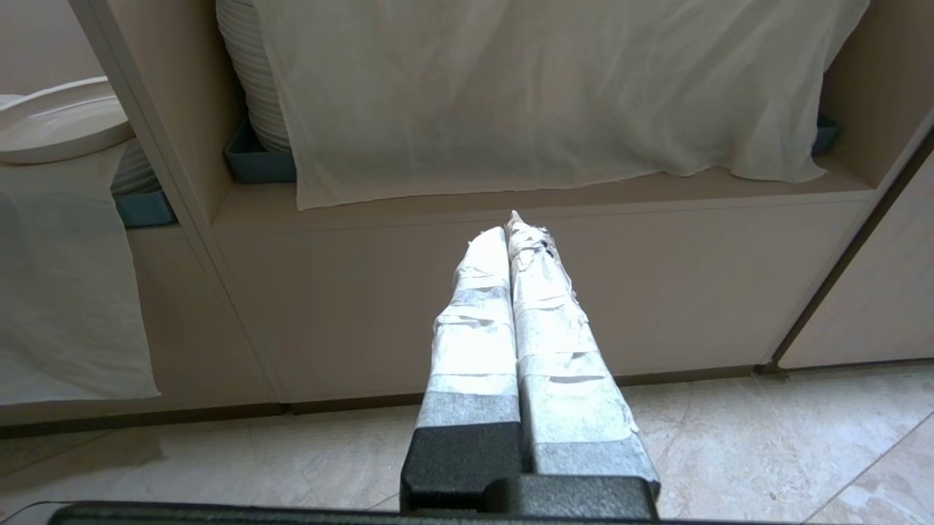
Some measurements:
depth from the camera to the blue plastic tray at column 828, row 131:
613 millimetres
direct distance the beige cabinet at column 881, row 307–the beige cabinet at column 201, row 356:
1035 millimetres
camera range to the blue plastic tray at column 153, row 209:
518 millimetres
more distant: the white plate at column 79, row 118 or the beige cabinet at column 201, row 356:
The beige cabinet
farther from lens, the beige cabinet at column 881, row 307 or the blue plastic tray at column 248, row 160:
The beige cabinet
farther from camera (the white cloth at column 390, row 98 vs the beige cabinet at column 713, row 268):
The beige cabinet
